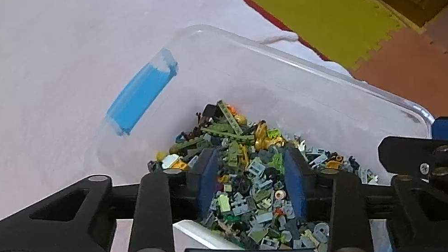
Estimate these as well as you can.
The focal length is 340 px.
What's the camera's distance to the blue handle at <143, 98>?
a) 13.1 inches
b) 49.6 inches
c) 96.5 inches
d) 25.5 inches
a
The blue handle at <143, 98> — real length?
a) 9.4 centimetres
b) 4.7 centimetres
a
